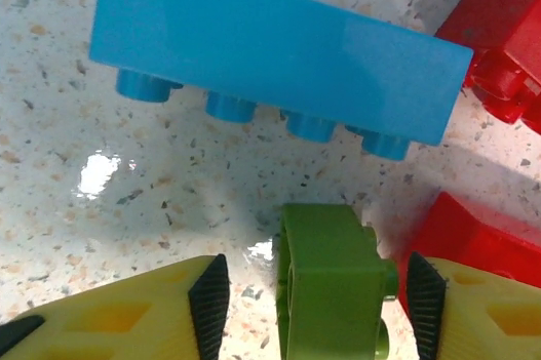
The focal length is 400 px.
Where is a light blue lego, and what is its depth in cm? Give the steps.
Location: (175, 21)
Opposite edges: (96, 11), (448, 115)
Apparent span = √((448 - 96)² + (115 - 11)²) = 367 px
Real span ≈ 6.2 cm
Distance from the camera = focal length × real span / apparent span = 400 × 6.2 / 367 = 6.8 cm
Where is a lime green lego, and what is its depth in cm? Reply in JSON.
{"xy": [337, 282], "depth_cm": 8.0}
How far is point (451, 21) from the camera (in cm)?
9.8
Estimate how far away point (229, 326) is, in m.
0.11
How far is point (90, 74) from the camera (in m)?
0.09
